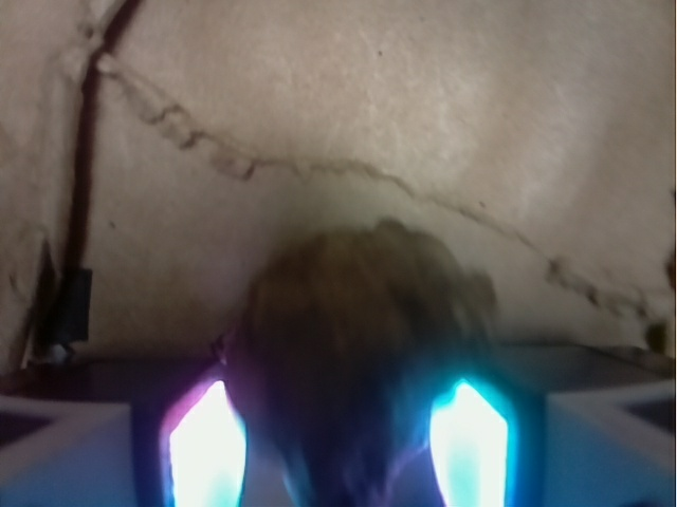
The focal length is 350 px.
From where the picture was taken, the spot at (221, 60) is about 0.051 meters away.
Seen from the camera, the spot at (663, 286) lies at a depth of 0.062 meters.
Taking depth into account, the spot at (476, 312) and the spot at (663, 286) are 0.041 meters apart.
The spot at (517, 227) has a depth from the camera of 0.059 meters.
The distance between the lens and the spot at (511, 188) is 0.058 meters.
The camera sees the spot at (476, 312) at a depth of 0.059 meters.
